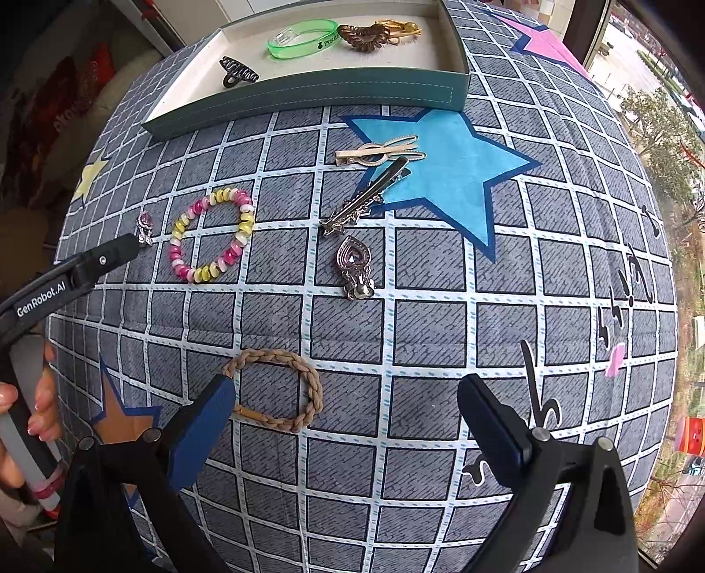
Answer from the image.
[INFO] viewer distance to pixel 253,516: 5.2 inches
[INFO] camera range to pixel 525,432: 2.5 inches
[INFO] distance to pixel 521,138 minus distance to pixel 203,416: 2.3 inches
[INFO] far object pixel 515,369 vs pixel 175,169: Pixel 175,169
